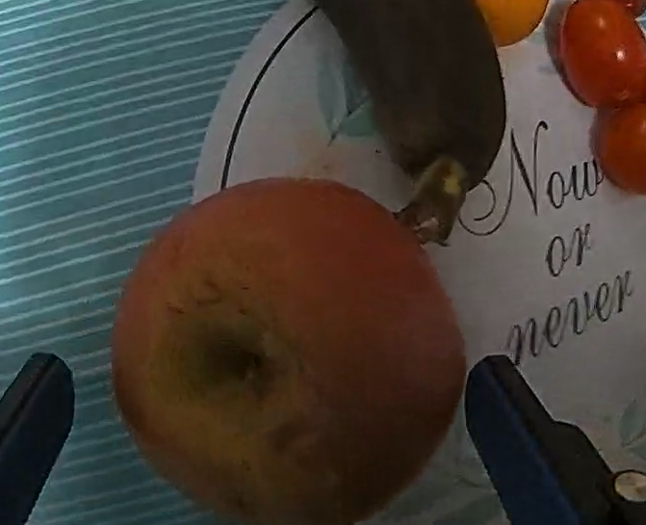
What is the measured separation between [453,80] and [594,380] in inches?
3.95

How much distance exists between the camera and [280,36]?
0.156 m

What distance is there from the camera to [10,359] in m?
0.127

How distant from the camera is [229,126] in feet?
0.487

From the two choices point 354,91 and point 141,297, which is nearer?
point 141,297

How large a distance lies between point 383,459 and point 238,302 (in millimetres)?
35

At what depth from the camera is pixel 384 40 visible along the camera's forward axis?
133mm

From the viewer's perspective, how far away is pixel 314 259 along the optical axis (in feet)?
0.302

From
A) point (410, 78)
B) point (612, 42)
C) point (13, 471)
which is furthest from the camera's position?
point (612, 42)

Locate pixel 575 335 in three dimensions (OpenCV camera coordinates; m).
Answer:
(0.076, 0.023, 0.165)

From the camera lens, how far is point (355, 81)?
15.9 centimetres

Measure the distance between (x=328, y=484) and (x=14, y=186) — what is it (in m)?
0.103

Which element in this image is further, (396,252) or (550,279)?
(550,279)

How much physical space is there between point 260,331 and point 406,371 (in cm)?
2.4

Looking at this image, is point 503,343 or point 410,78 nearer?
point 410,78

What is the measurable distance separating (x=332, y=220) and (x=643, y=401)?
13.7 cm

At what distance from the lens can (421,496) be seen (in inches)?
5.80

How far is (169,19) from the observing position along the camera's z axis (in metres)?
0.148

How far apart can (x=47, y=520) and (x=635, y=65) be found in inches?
8.16

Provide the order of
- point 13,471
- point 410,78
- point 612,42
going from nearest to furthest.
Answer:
point 13,471, point 410,78, point 612,42

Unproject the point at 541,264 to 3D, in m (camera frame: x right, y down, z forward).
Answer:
(0.064, 0.001, 0.166)

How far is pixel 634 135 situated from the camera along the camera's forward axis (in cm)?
15.8

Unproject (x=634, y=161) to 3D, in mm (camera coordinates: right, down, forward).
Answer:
(95, -28, 160)
